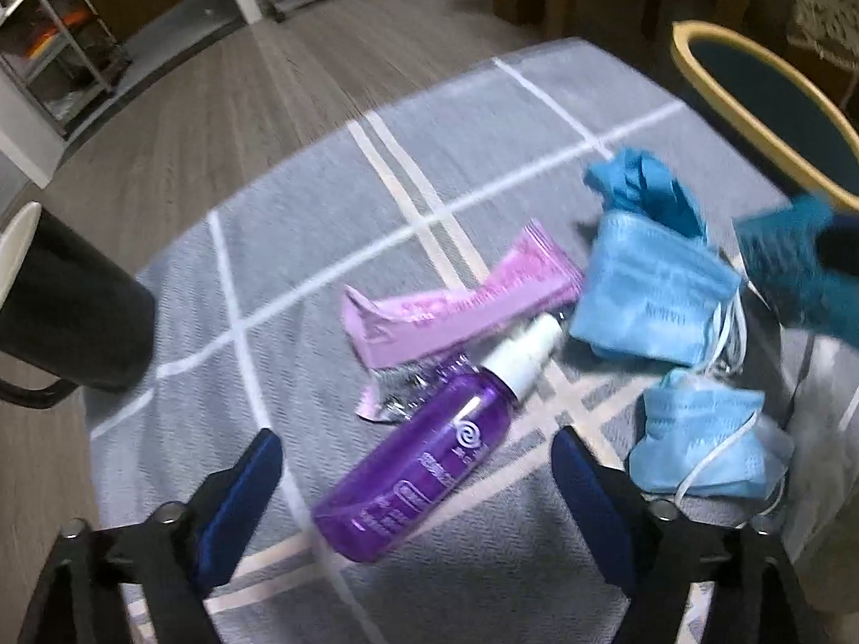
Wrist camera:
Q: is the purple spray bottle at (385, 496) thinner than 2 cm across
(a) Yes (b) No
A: b
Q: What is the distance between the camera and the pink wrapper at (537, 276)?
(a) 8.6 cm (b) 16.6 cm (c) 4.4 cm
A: b
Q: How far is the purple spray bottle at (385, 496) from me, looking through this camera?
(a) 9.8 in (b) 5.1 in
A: b
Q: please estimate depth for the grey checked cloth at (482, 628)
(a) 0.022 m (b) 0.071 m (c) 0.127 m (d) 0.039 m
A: c
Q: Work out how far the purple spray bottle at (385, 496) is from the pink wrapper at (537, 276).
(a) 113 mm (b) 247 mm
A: a
